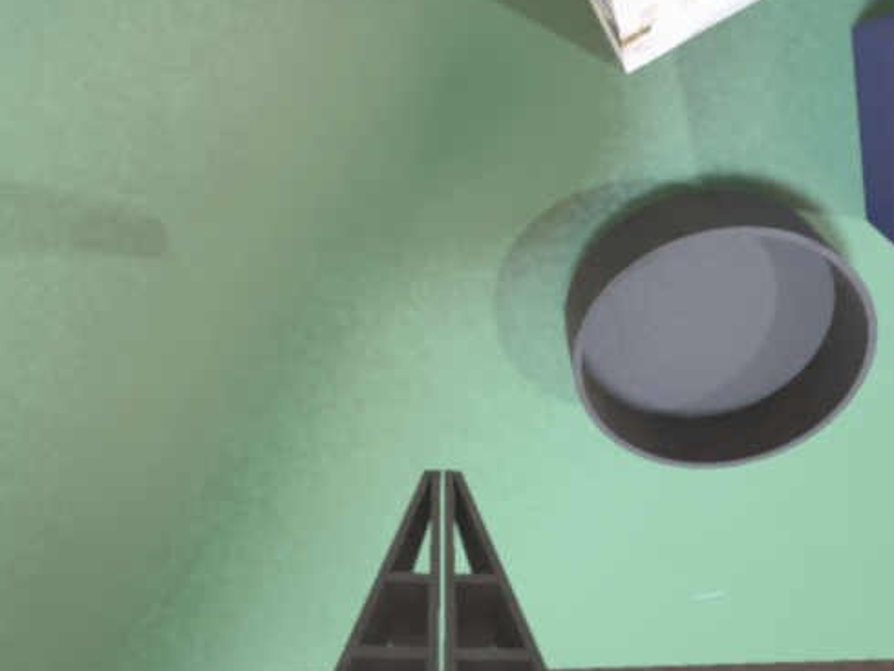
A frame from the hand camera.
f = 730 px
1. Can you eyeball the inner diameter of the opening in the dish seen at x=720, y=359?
74 mm
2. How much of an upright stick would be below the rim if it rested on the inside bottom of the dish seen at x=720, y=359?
20 mm
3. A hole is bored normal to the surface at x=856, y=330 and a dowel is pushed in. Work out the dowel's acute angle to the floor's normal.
90°
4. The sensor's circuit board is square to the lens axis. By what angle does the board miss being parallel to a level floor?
34°
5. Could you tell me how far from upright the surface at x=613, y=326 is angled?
90°
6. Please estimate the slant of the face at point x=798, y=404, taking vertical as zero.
0°
